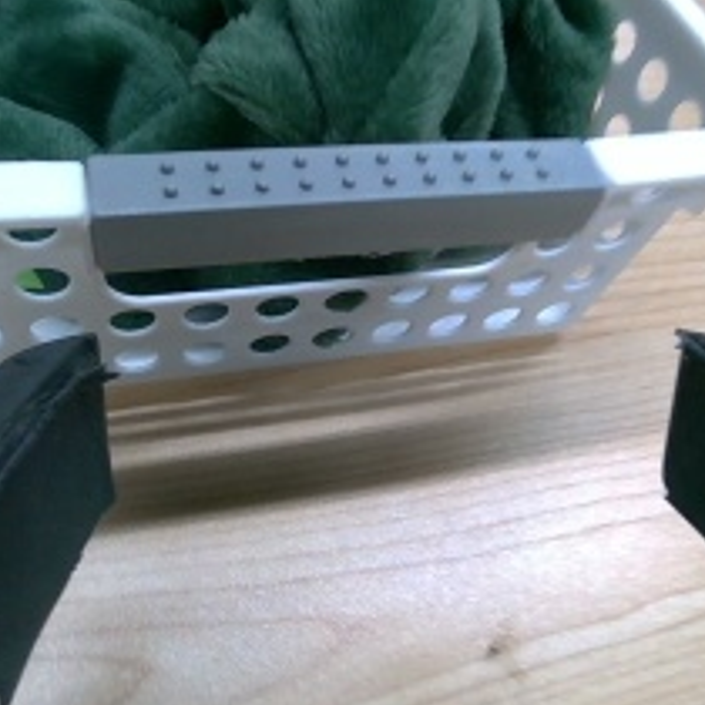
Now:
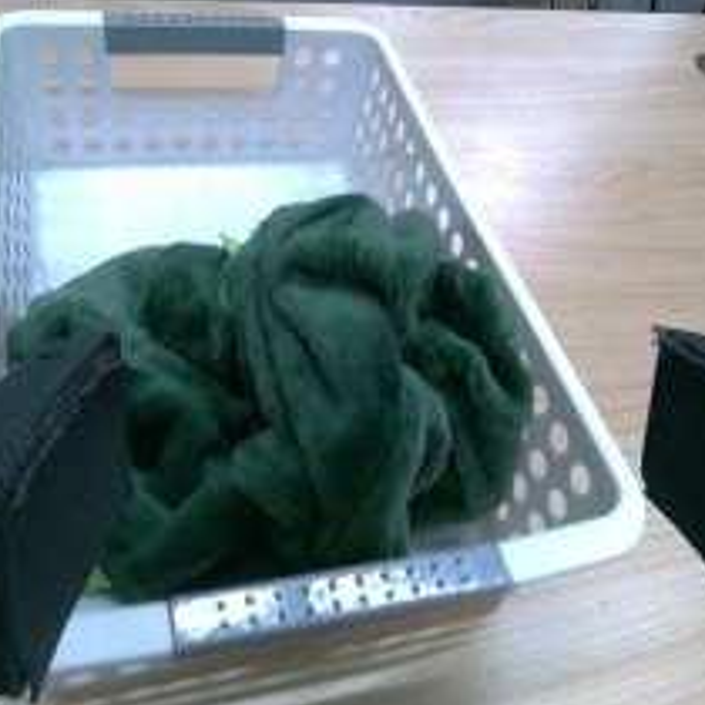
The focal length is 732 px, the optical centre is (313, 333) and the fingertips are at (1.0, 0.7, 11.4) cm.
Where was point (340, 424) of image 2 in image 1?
out of view
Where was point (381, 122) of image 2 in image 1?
out of view
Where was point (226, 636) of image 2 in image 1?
[177, 206]
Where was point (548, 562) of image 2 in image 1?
[661, 168]
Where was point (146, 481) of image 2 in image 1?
[88, 141]
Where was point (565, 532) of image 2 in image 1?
[683, 136]
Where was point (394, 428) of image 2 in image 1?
out of view
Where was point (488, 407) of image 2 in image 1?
[553, 50]
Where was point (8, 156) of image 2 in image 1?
out of view
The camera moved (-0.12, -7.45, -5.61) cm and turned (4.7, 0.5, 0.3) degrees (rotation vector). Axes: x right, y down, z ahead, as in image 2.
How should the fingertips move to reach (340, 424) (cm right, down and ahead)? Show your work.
In image 1: out of view, so can't triangulate
Depth ≈ 18.6 cm
Right of the camera = (x − centre x) × depth ÷ focal length = (340 − 313) × 18.6 ÷ 732 = 0.7 cm
Down from the camera = (y − centre y) × depth ÷ focal length = (424 − 333) × 18.6 ÷ 732 = 2.3 cm
Offset = (right, down, depth) − fingertips = (0.7, 2.3, 18.6) − (1.0, 0.7, 11.4) = (-0.3, 1.6, 7.2) cm
Would closing now pinch that exact spot? no
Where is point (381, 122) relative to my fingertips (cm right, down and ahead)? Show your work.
In image 1: out of view, so can't triangulate
Depth ≈ 33.2 cm
Right of the camera = (x − centre x) × depth ÷ focal length = (381 − 313) × 33.2 ÷ 732 = 3.1 cm
Down from the camera = (y − centre y) × depth ÷ focal length = (122 − 333) × 33.2 ÷ 732 = -9.6 cm
Offset = (right, down, depth) − fingertips = (3.1, -9.6, 33.2) − (1.0, 0.7, 11.4) = (2.1, -10.3, 21.8) cm
Would closing now pinch that exact spot? no
